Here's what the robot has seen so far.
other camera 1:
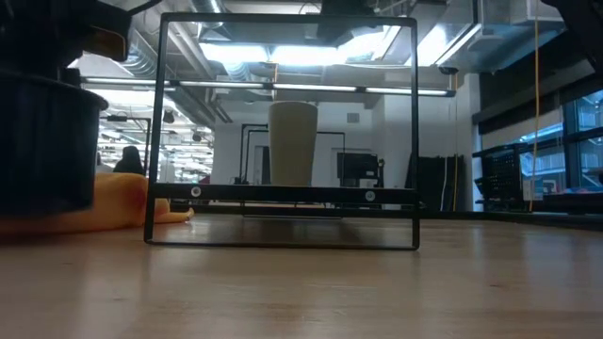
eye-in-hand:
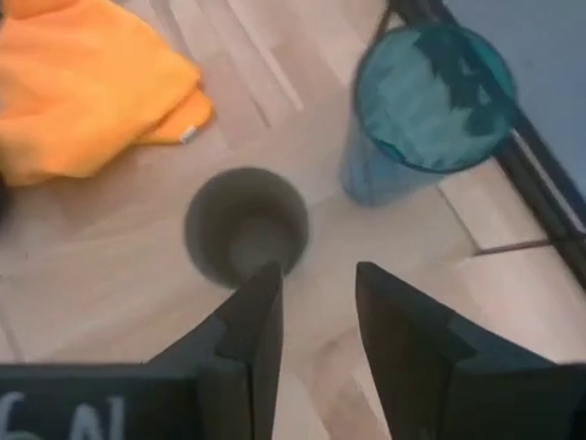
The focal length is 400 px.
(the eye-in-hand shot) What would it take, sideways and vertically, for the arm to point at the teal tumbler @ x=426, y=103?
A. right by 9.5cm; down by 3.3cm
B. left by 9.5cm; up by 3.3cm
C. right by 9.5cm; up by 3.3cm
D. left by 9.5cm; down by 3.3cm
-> C
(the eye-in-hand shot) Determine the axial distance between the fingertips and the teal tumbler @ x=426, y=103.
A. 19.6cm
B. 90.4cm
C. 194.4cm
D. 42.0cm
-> A
